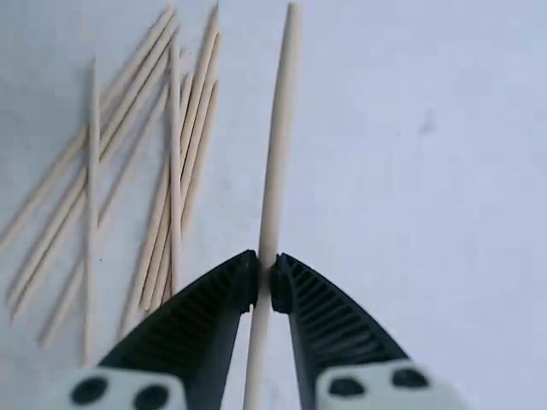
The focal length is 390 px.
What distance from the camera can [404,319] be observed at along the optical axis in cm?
29.7

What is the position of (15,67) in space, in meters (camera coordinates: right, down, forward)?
(-0.150, -0.079, 0.230)

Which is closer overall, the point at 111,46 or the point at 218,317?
the point at 218,317

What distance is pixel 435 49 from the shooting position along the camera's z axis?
30.9 centimetres

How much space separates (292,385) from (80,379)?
0.742 ft

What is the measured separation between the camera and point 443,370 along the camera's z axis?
30.4 cm

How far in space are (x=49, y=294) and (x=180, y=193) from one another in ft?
0.32

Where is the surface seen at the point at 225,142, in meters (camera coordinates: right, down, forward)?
(-0.030, -0.040, 0.264)

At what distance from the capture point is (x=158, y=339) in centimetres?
9.1

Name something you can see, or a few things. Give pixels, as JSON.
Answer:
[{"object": "single chopstick", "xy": [278, 137]}]

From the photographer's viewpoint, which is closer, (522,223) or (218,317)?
(218,317)

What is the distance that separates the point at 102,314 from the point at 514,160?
1.109ft

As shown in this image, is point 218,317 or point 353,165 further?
point 353,165

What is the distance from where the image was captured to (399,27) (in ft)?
0.98

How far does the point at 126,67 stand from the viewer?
0.808 feet

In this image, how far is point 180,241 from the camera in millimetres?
254

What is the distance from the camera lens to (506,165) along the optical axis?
12.76 inches

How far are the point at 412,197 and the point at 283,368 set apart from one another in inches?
6.28
